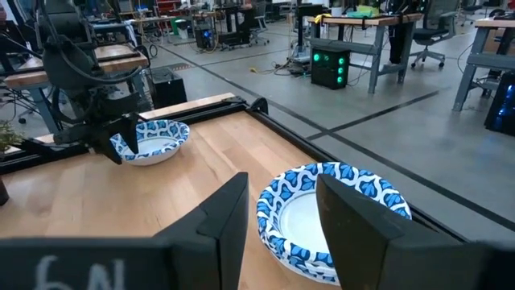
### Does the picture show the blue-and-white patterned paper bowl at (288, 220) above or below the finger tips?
below

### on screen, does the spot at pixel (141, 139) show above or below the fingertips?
above

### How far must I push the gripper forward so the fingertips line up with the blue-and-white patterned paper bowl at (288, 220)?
206 millimetres

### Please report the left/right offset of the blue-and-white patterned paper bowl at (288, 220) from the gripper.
33 millimetres right

